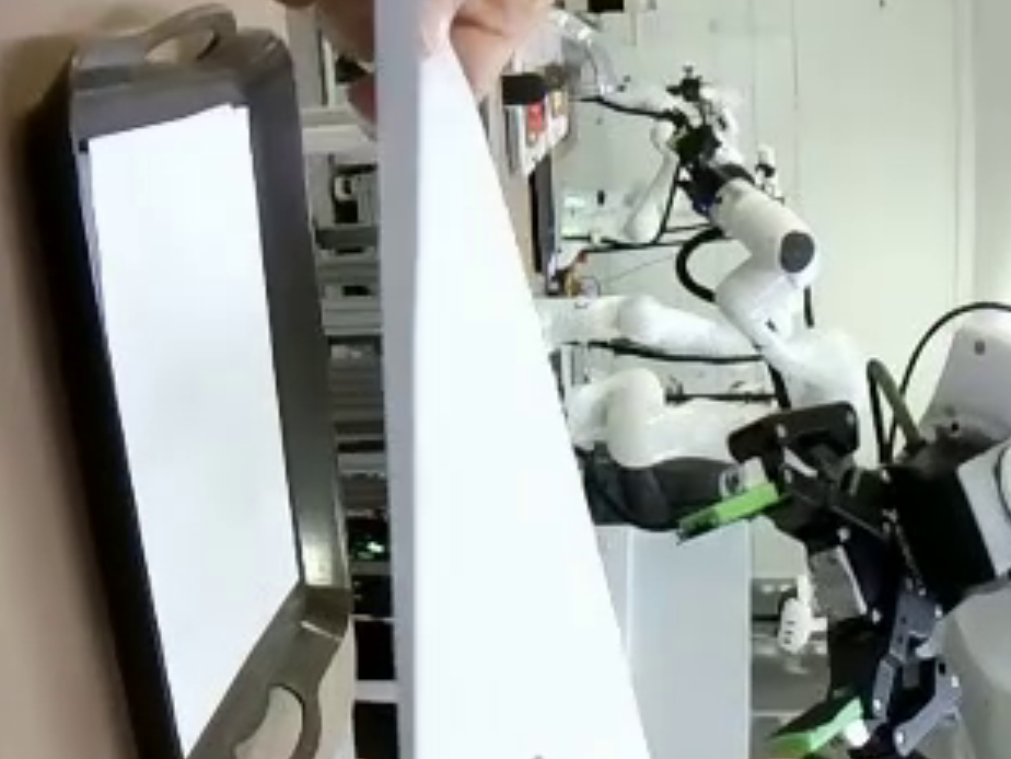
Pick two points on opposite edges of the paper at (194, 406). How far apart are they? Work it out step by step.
True span ≈ 29.3 cm
Edges: (164, 126), (226, 688)
Apparent span = √((226 − 164)² + (688 − 126)²) = 565 px
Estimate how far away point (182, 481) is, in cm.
57.7
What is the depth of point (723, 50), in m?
4.58
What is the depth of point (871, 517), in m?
0.47
